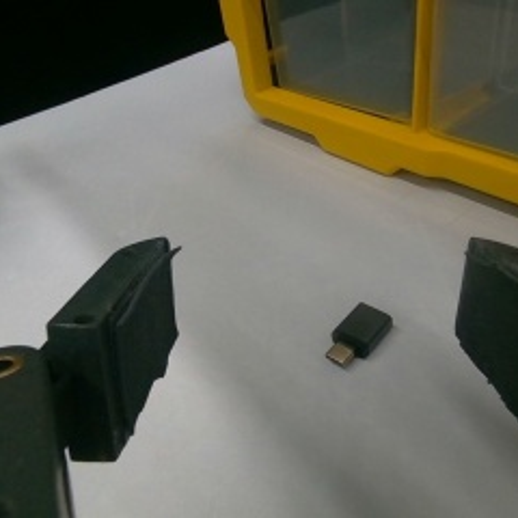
<question>gripper aperture needed for the small black USB adapter at (361, 329)? Tell me briefly.</question>
<answer>0.6 in or so.</answer>
<question>How long is the small black USB adapter at (361, 329) please? Tell me briefly.</question>
<answer>Estimated 1.0 in.</answer>
